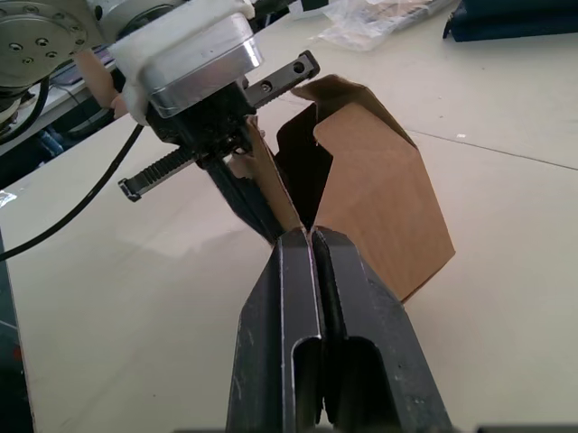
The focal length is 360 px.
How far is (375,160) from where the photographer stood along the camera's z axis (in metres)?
0.13

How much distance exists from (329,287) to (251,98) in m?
0.13

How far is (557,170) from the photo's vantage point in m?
0.25

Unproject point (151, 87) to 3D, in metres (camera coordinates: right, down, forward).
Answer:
(-0.048, -0.044, 0.123)

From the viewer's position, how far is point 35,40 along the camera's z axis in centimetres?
20.1

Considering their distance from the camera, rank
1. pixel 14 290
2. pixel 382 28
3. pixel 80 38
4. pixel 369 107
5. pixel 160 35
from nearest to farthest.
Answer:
pixel 160 35, pixel 369 107, pixel 80 38, pixel 14 290, pixel 382 28

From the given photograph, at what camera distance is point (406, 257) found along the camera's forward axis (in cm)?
13.6

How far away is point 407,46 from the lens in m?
0.47

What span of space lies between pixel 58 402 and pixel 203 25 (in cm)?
27.3

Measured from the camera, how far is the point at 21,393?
26.4 centimetres

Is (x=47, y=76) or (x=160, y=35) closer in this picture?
(x=160, y=35)

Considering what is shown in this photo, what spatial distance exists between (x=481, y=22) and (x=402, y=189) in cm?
40.5

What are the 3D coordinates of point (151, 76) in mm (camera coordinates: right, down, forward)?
(-46, -47, 120)

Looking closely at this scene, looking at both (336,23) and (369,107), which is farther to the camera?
(336,23)

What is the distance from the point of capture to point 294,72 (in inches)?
7.04

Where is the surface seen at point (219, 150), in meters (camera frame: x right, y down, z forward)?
(-0.033, -0.031, 0.172)

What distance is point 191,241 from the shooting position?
32.5 centimetres

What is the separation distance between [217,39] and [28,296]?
36.1 cm

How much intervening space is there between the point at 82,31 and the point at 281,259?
0.682 ft

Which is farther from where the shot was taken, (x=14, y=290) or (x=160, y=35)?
(x=14, y=290)

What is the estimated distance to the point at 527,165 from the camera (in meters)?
0.26

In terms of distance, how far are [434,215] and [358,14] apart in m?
0.54

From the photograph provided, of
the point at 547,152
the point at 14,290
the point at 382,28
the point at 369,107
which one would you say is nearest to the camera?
the point at 369,107
